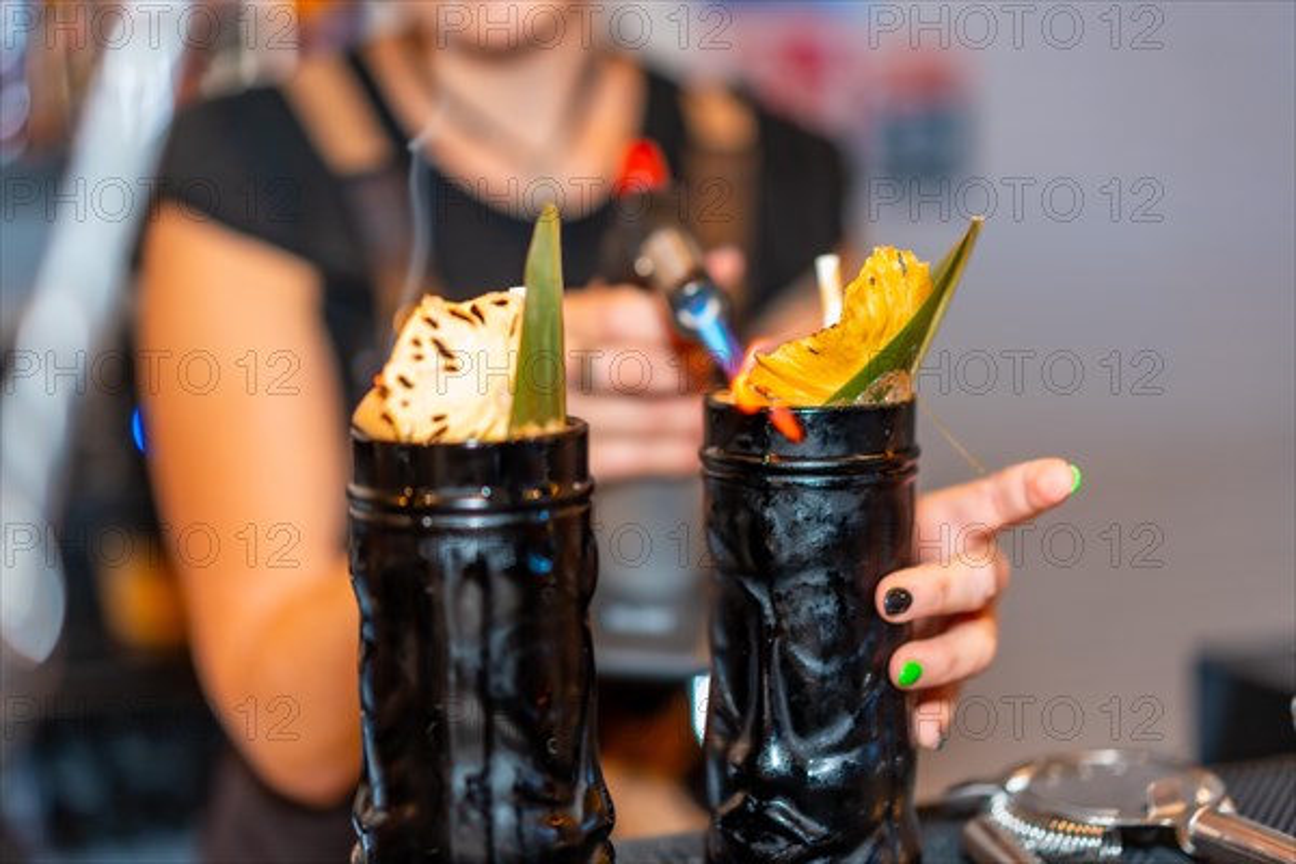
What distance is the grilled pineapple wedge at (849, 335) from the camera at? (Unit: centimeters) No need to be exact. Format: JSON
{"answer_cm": 75}
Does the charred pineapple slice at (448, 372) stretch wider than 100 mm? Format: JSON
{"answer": false}
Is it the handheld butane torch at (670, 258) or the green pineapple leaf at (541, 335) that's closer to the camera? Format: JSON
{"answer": "green pineapple leaf"}
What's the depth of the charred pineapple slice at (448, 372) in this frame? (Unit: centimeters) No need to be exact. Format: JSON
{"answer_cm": 71}
